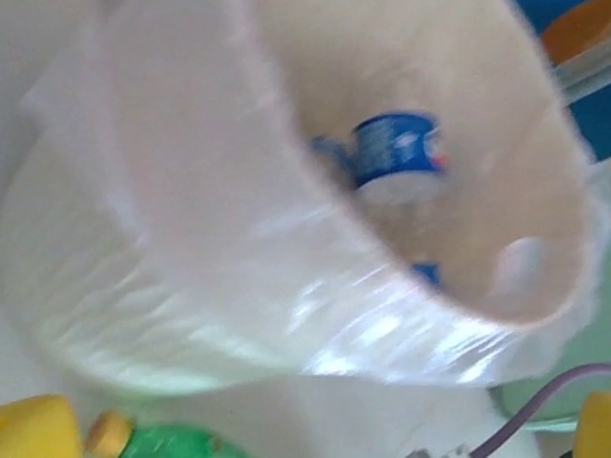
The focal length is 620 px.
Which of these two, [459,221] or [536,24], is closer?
[459,221]

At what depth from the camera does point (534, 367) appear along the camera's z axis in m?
0.26

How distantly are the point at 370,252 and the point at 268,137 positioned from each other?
0.05m

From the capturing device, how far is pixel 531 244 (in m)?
0.36

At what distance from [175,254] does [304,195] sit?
0.07 metres

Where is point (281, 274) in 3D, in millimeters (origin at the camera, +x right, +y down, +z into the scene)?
(-8, 15, 213)

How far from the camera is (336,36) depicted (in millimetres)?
427

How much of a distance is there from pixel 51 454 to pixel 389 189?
0.32 m

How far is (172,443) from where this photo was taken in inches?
15.87

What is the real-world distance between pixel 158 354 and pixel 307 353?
124 mm

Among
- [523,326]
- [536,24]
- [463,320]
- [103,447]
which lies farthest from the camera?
[536,24]

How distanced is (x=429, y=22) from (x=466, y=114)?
0.07 m

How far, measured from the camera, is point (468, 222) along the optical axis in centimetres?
40.1

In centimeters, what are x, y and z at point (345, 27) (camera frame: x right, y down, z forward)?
(2.8, -13.9, 42.1)

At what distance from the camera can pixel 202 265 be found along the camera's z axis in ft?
0.74

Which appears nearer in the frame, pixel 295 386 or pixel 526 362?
pixel 526 362

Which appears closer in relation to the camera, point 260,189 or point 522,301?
point 260,189

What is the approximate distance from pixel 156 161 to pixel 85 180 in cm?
5.0

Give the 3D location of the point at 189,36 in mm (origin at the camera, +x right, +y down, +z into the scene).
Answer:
(-37, -62, 197)

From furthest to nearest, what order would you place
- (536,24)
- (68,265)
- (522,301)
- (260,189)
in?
(536,24)
(68,265)
(522,301)
(260,189)

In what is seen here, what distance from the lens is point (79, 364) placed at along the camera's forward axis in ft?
1.28

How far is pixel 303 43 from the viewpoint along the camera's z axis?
434mm

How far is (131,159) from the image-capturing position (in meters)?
0.22
